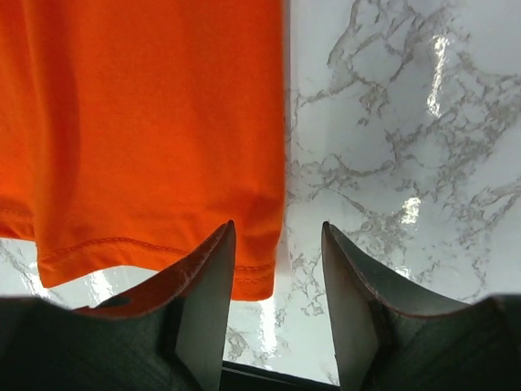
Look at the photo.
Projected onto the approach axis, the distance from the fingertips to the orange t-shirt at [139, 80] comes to 54 millimeters.
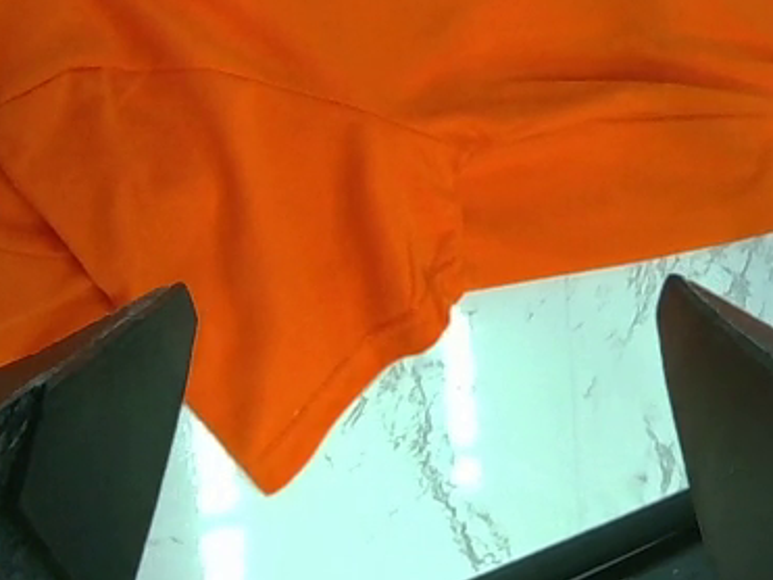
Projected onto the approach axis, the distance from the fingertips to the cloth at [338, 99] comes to 168 millimeters.
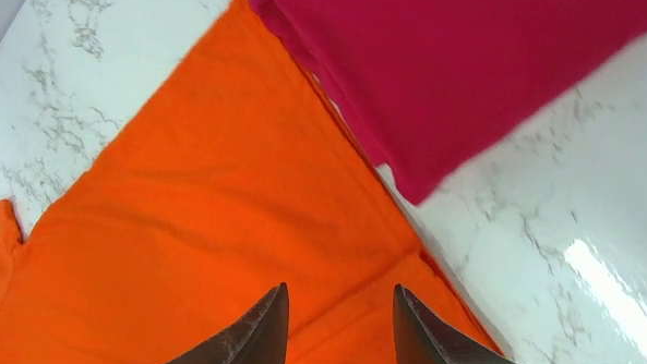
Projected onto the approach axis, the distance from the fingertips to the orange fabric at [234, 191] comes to 172 millimeters.
